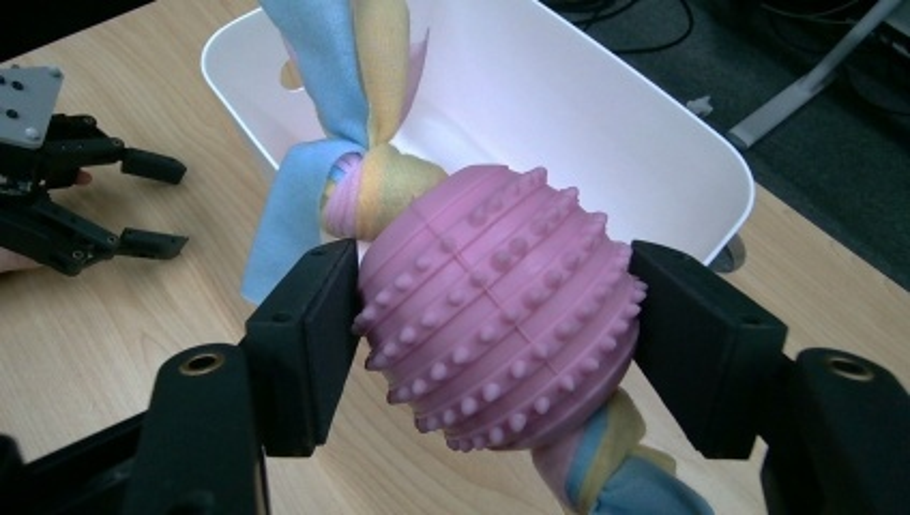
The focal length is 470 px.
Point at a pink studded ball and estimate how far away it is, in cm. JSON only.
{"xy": [494, 299], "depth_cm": 7.8}
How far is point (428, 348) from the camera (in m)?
0.08
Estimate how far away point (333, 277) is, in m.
0.08
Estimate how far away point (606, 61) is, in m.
0.27
